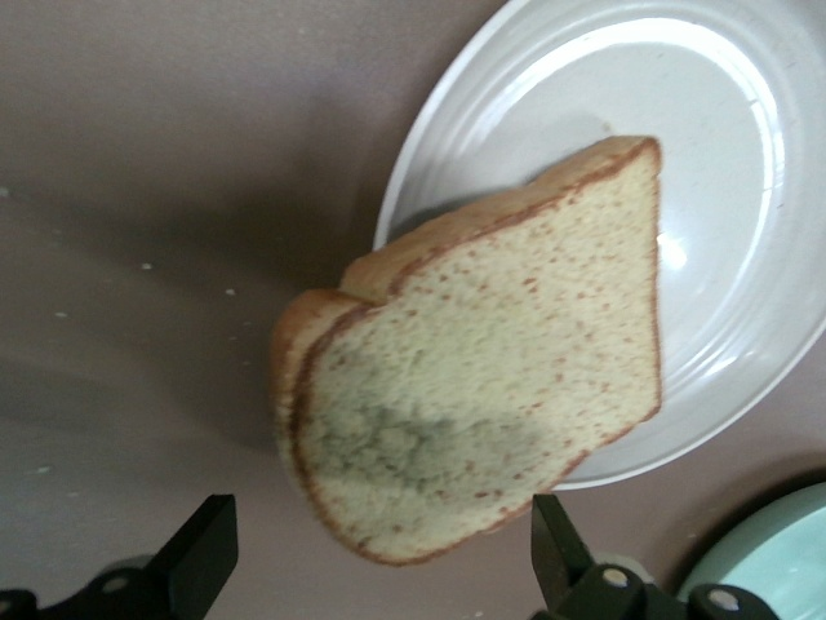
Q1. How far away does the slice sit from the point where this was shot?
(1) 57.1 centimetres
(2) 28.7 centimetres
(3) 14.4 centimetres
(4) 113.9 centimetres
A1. (3) 14.4 centimetres

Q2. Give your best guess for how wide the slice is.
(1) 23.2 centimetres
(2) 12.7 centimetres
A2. (2) 12.7 centimetres

